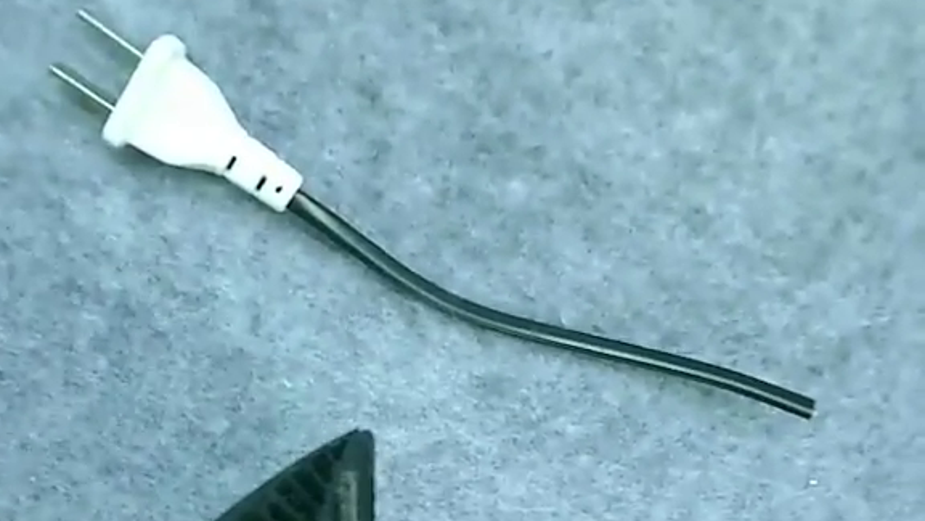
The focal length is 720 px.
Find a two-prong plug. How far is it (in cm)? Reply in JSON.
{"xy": [171, 113], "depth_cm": 14.0}
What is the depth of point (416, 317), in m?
0.171
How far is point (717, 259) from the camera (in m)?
0.166
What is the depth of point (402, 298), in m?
0.169
